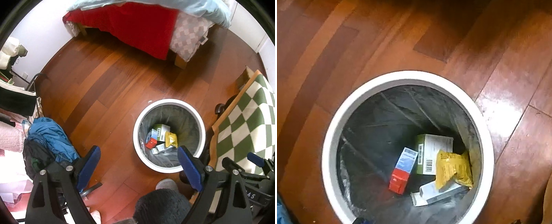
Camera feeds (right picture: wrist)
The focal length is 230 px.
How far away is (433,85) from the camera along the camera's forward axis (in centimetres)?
30.6

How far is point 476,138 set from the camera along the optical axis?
0.961ft

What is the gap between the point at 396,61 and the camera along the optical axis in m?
0.672

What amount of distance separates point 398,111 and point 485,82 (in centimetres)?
26.8

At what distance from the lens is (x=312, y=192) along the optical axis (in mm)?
657

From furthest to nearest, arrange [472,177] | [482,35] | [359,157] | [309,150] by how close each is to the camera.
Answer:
[309,150] > [482,35] > [472,177] > [359,157]

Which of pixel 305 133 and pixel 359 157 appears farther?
pixel 305 133

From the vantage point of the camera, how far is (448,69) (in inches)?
23.87

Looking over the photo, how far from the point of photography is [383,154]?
0.451m

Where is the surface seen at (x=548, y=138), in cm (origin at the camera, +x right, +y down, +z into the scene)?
(30.5, 5.3, 46.9)

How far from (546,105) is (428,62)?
1.087 feet

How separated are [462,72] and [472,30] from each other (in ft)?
0.458

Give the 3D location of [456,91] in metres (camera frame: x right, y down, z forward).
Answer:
(0.051, -0.026, 0.286)

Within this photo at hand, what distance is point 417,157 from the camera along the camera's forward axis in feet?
1.565

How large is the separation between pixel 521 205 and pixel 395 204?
281 mm

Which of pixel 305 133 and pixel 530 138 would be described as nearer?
pixel 530 138

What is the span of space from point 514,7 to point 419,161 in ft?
1.711

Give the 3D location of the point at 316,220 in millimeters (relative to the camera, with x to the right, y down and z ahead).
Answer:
(-324, 316, 626)

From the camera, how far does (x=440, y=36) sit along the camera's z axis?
2.127 ft

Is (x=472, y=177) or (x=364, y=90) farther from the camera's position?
(x=472, y=177)

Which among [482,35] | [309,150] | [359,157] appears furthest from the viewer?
[309,150]

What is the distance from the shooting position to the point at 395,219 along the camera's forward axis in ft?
1.180

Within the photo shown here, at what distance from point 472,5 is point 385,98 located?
474 mm
